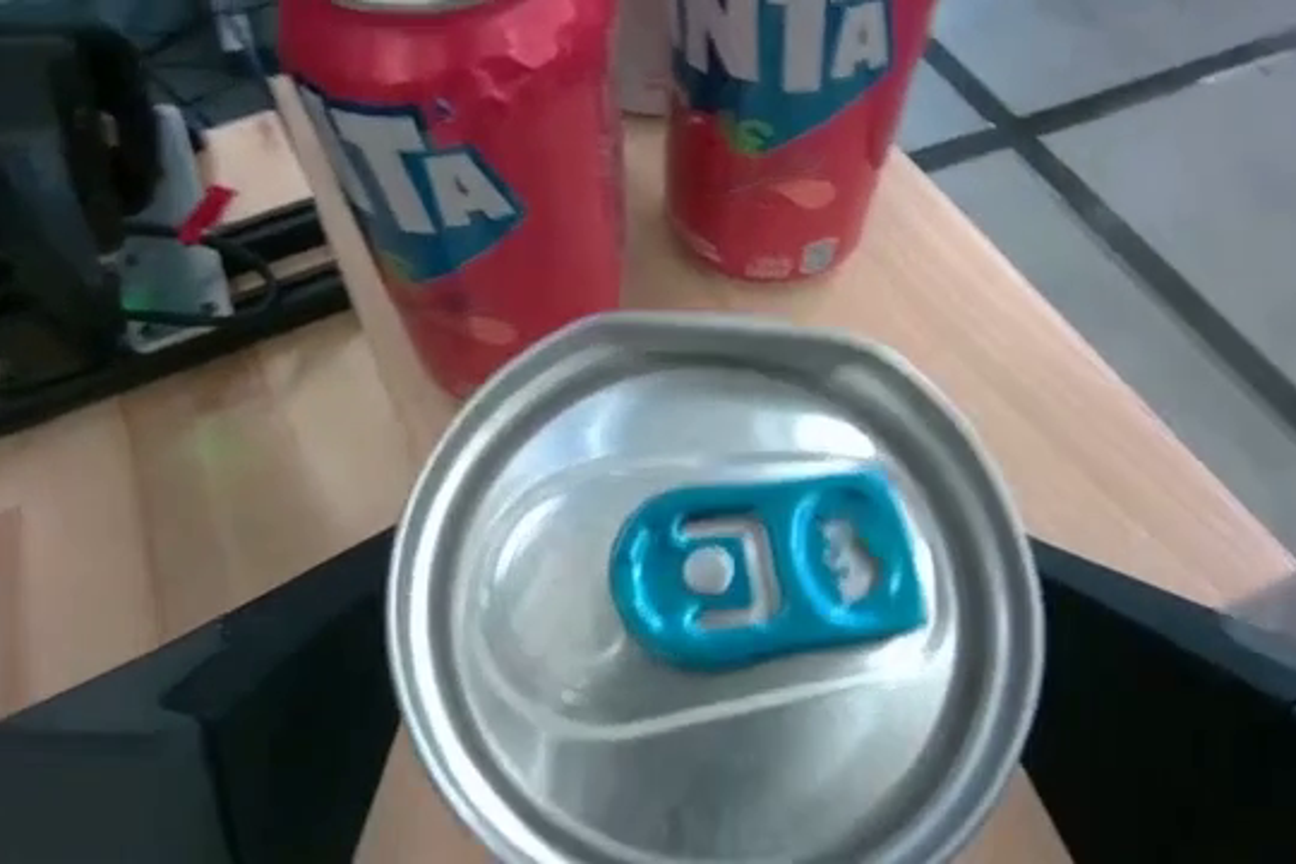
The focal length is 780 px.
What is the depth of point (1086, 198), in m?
1.622
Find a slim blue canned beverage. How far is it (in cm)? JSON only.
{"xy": [716, 620], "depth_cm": 6.6}
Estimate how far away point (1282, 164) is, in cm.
167.0
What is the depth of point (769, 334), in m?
0.074
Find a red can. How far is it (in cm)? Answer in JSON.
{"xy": [790, 68], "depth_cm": 17.3}
